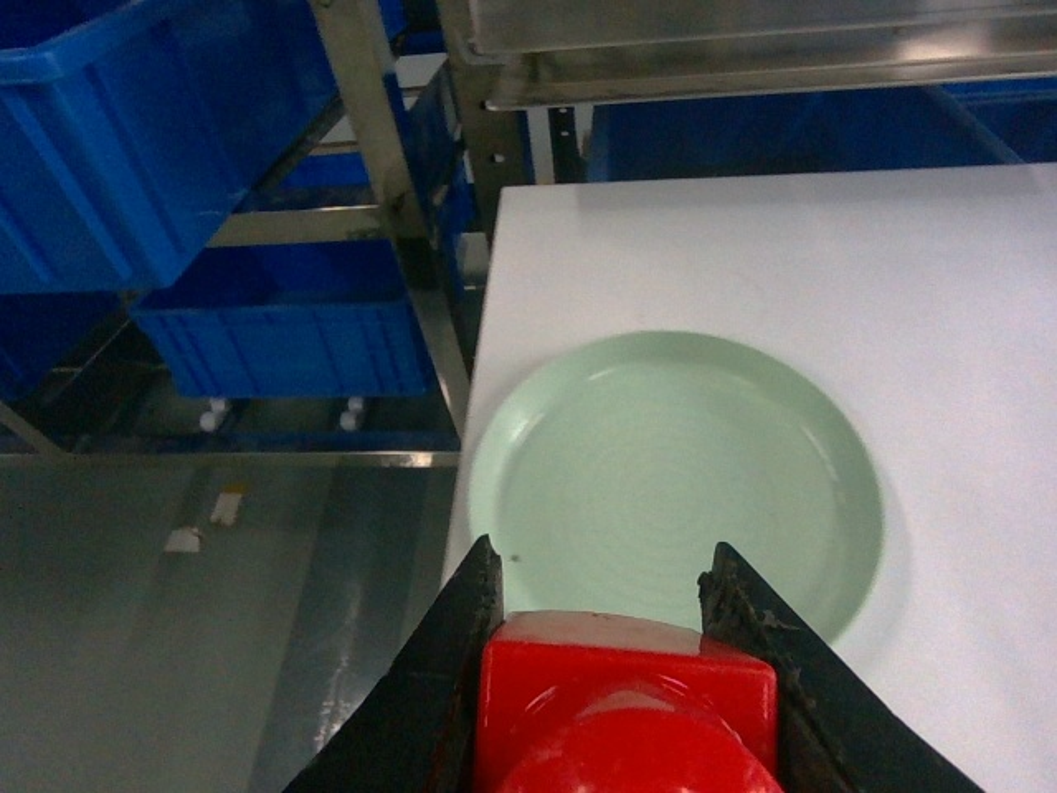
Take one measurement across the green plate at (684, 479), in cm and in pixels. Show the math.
True size ≈ 18.1 cm
Endpoints: (476, 458), (882, 499)
Size in the image = √((882 − 476)² + (499 − 458)²) = 408 px
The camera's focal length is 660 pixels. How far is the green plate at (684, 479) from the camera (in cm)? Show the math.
Depth = focal length × true size ÷ size in the image = 660 × 18.1 ÷ 408 = 29.3 cm
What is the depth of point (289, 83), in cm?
68.0
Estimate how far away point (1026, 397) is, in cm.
32.8
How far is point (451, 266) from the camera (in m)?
0.688
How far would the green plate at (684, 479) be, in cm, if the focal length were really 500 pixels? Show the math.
Depth = focal length × true size ÷ size in the image = 500 × 18.1 ÷ 408 = 22.2 cm
